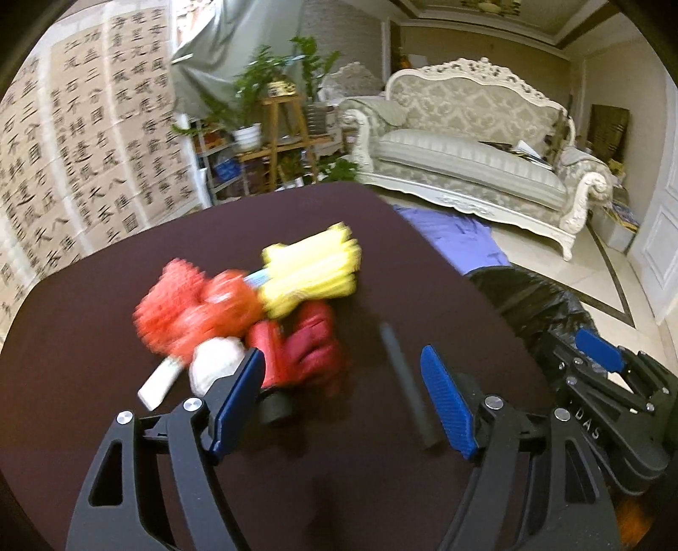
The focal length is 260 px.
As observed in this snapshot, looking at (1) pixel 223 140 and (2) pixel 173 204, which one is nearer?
(2) pixel 173 204

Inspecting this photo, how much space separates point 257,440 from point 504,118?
7.374ft

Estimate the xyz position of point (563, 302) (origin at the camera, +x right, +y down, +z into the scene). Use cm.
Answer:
(34.7, 2.7, 29.8)

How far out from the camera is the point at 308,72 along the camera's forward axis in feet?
3.462

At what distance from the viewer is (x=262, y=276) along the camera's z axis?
22.5 centimetres

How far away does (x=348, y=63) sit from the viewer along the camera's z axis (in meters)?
2.601

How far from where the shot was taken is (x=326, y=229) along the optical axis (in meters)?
0.298

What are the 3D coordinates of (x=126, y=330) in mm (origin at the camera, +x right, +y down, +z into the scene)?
(-212, 44, 187)

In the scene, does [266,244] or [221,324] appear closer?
[221,324]

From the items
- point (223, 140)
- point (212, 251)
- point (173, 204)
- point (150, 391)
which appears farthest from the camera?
point (223, 140)

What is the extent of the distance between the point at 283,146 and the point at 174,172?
59.3 centimetres

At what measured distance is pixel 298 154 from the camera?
1374 mm

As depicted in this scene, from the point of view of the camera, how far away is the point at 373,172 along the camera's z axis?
1.645 meters

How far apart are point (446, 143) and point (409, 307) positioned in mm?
1537

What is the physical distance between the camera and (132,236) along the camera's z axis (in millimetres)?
327

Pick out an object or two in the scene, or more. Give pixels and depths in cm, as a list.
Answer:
- red wrapper (305, 348): 14.9 cm
- white strip (157, 384): 14.9 cm
- red-orange crumpled wad (191, 314): 14.7 cm
- black stick (407, 386): 15.6 cm
- yellow ruffled wad (309, 271): 17.5 cm
- dark table (127, 339): 17.9 cm

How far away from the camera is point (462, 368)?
16.3 centimetres

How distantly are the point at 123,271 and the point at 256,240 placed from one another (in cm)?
20.1
